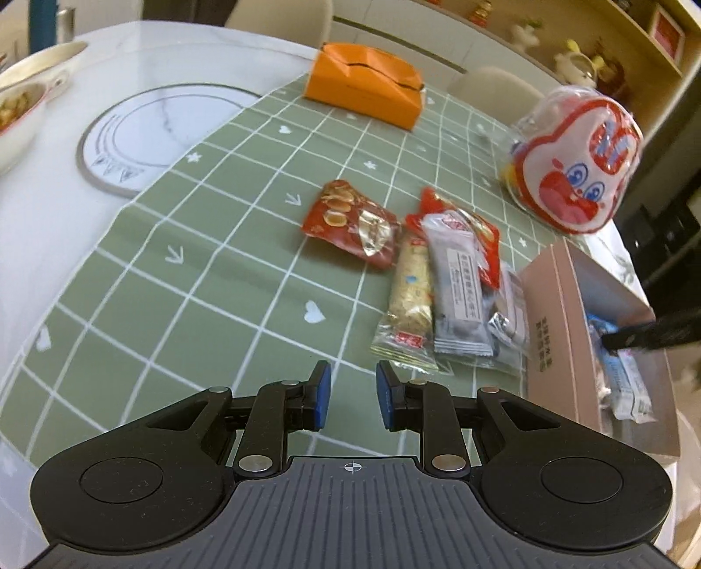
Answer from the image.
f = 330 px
the beige bar @ (410, 302) z distance from camera	0.21 m
the grey packet @ (458, 298) observed depth	0.22 m
point (331, 416) depth (from camera)	0.17 m
the round marble disc @ (154, 136) camera range	0.26 m
the red peanut packet @ (351, 223) camera range	0.24 m
